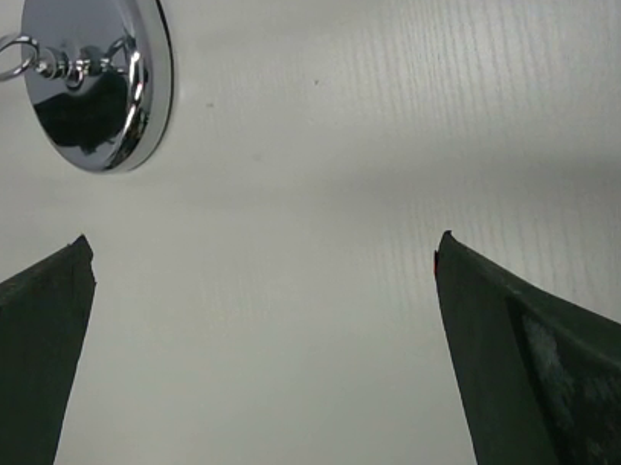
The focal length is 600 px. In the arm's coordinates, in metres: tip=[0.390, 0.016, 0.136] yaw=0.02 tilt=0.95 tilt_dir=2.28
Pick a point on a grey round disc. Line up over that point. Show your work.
Grey round disc: at (92, 0)
Going straight down, the gripper lands at: (473, 182)
Offset right in the picture: about -0.228 m
Offset up in the picture: about 0.085 m
Picture right, in the arm's axes = (cos(yaw), sin(yaw)) = (cos(0.02), sin(0.02)) = (1.000, 0.020)
Picture up, in the arm's axes = (-sin(yaw), cos(yaw)) = (-0.020, 1.000)
Move = offset right * picture right + offset up * picture up = -0.228 * (1.000, 0.020) + 0.085 * (-0.020, 1.000) = (-0.230, 0.080) m
New position = tip + move = (0.390, 0.016) + (-0.230, 0.080) = (0.160, 0.096) m
Length of the move = sqrt((-0.230)^2 + 0.080^2) = 0.244 m
Lined up before the move (within 0.02 m)? 0.244 >= 0.02, so no
